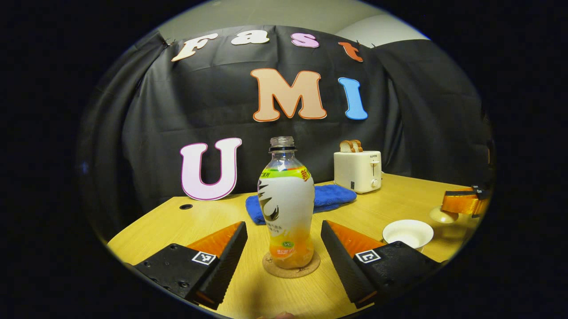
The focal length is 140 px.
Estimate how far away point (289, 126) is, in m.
0.667
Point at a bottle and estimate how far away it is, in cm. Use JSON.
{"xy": [286, 192], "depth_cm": 12.9}
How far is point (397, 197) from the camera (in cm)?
37.8
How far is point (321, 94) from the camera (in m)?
0.674
